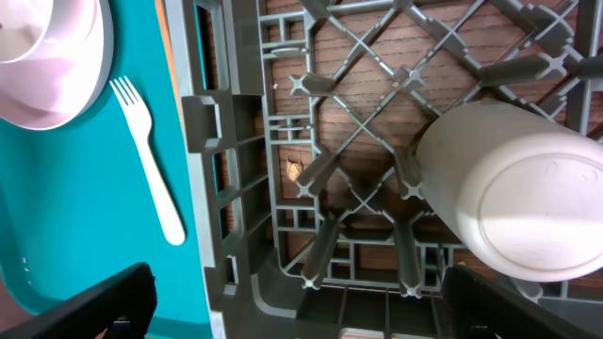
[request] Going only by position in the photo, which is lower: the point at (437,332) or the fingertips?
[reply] The point at (437,332)
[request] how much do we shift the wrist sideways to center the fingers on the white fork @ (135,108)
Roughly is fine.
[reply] Left by 15 cm
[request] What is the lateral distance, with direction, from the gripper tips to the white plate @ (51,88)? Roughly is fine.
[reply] Left by 24 cm
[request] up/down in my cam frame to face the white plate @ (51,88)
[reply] Up
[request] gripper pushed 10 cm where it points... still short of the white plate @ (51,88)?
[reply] Yes
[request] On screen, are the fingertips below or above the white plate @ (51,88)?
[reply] Below
